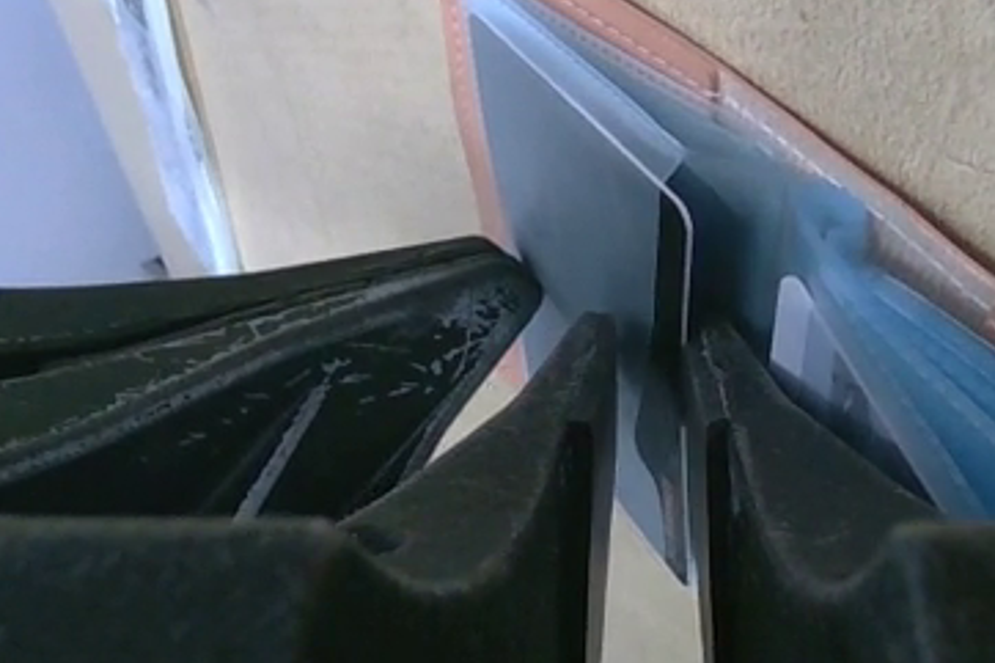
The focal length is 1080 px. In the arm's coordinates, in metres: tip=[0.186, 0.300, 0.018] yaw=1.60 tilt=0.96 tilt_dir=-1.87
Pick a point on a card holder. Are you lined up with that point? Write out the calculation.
Card holder: at (993, 411)
Spot straight below the gripper: (653, 335)
Gap right in the image ≈ 0.053 m
Gap up in the image ≈ 0.026 m (measured parallel to the ground, though from here the point appears below the landing spot)
Image right, in the arm's axes = (cos(yaw), sin(yaw)) = (cos(1.60), sin(1.60)) = (-0.029, 1.000)
Image up, in the arm's axes = (-sin(yaw), cos(yaw)) = (-1.000, -0.029)
Move = gap right * image right + gap up * image up = 0.053 * (-0.029, 1.000) + 0.026 * (-1.000, -0.029) = (-0.028, 0.052) m
Goal = tip + move = (0.186, 0.300) + (-0.028, 0.052) = (0.158, 0.352) m
Length of the move = sqrt((-0.028)^2 + 0.052^2) = 0.059 m
Lined up (within 0.02 m)? 0.059 >= 0.02, so no
